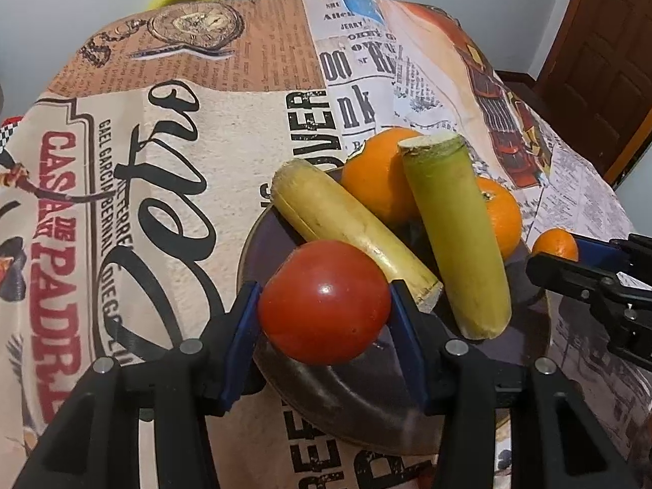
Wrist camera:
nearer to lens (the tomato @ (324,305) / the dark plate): the tomato
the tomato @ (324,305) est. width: 1.6 in
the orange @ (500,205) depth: 6.8 in
